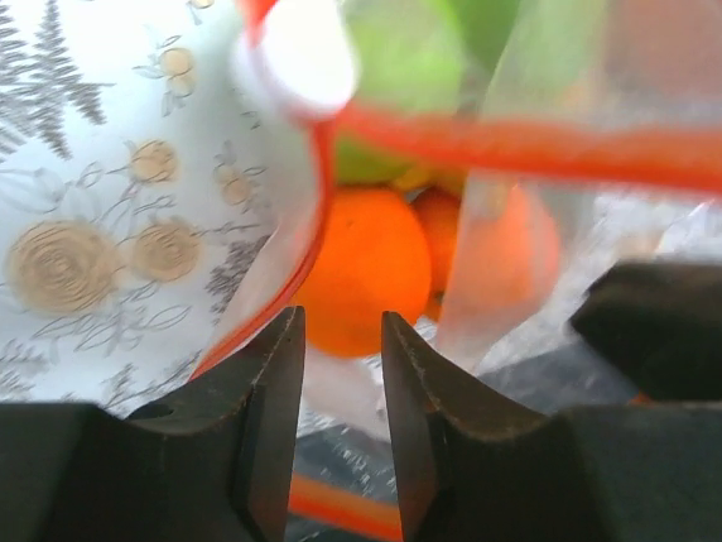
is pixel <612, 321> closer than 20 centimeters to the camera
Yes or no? yes
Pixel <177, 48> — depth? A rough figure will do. 20 centimeters
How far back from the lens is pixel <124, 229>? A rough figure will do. 21 centimeters
